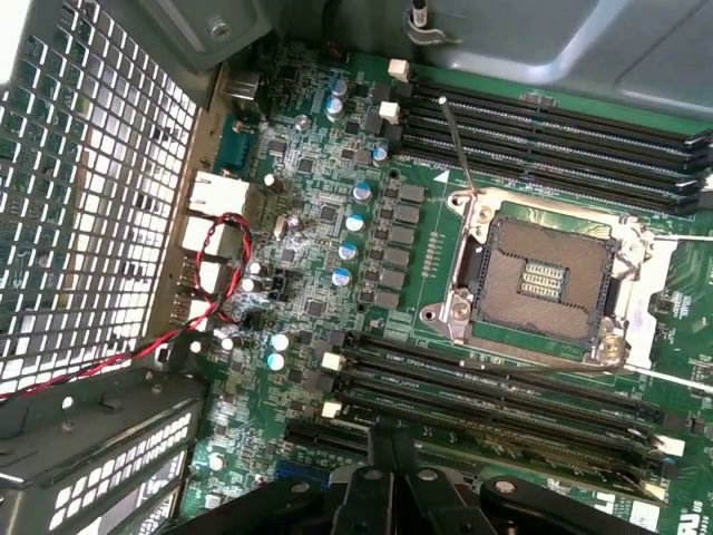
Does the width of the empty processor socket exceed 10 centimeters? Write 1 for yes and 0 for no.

0

